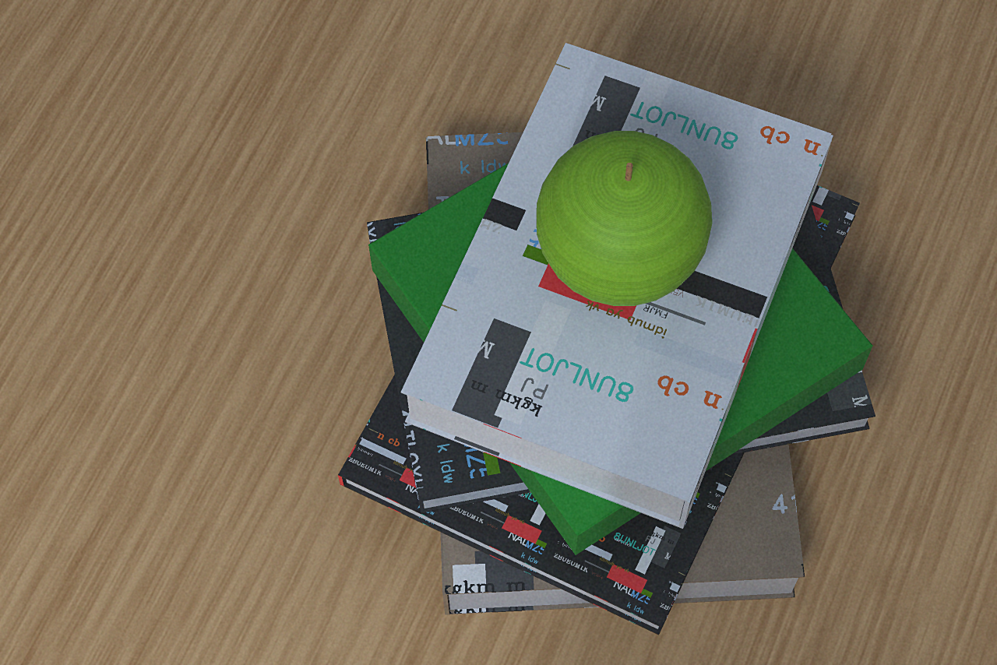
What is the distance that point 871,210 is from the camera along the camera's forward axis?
3.062 feet

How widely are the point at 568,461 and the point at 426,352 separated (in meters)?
0.074

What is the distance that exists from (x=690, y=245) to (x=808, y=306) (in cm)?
10.2

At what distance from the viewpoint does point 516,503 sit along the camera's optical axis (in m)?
0.820

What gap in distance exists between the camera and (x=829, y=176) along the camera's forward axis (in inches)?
37.07

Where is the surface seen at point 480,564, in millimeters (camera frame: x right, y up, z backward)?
(-8, -103, -823)

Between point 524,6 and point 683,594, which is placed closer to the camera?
point 683,594

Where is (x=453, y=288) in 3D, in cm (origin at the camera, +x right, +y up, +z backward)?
(-1.9, 1.9, -78.0)

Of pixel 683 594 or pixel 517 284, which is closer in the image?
pixel 517 284

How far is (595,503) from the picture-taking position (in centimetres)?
77.4

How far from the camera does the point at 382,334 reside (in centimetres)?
90.6

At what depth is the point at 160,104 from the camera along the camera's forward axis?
0.962 meters

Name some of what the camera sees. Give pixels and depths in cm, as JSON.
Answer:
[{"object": "book", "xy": [601, 364], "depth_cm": 76.5}]

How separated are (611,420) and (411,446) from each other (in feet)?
0.346

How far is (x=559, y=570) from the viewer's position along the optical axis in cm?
80.7

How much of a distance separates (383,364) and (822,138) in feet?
0.787

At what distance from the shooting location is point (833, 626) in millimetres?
843

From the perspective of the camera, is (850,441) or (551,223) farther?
(850,441)
